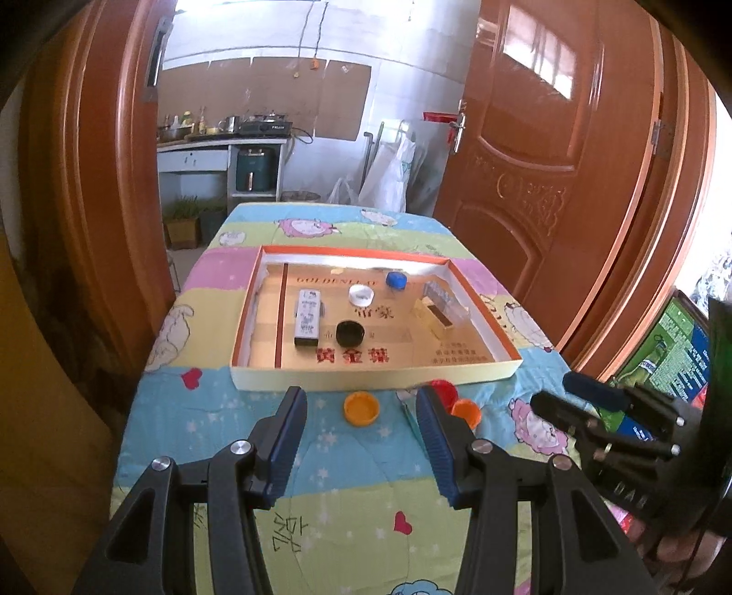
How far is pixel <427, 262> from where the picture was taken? 43.6 cm
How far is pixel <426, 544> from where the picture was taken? 15.0 cm
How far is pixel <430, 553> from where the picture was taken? 14.5 cm
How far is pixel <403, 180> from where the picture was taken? 143.3 cm
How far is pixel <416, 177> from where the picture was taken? 164.3 cm
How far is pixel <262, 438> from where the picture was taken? 8.1 cm
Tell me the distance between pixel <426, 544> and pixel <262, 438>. 16.1 cm
